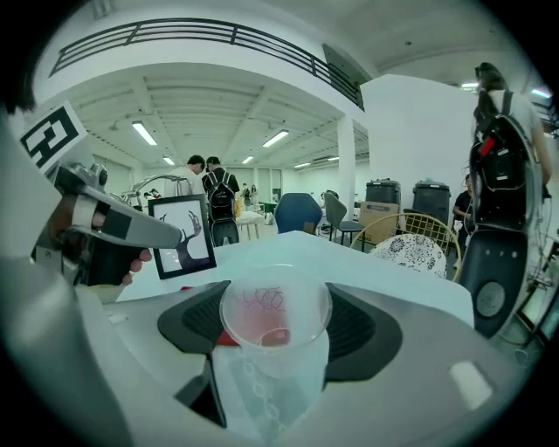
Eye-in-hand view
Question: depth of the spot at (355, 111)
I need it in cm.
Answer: 201 centimeters from the camera.

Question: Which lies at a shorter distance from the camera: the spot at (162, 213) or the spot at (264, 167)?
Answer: That would be the spot at (162, 213).

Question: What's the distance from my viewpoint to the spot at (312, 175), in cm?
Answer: It's roughly 525 centimeters from the lens.

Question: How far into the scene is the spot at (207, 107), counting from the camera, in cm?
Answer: Looks like 186 centimeters.

